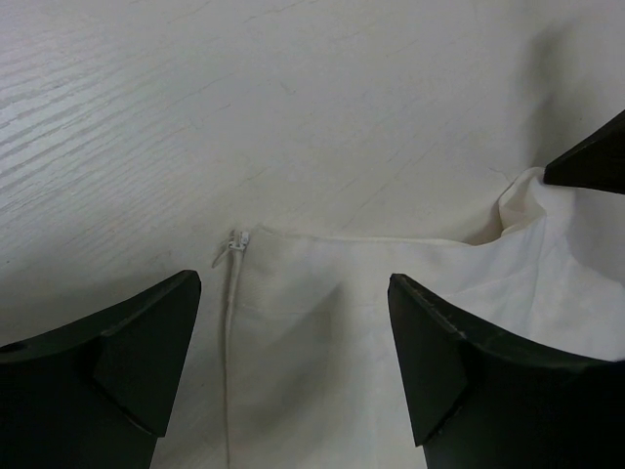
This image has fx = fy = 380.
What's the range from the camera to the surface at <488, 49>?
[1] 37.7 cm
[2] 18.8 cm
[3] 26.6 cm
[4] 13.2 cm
3
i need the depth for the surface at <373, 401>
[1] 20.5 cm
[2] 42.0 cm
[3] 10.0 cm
1
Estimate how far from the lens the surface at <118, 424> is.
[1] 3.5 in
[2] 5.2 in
1
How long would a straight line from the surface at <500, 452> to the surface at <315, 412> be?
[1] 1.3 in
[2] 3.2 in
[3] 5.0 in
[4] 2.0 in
3
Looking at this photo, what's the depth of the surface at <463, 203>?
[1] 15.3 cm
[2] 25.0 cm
2
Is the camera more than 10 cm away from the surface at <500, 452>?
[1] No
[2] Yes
1
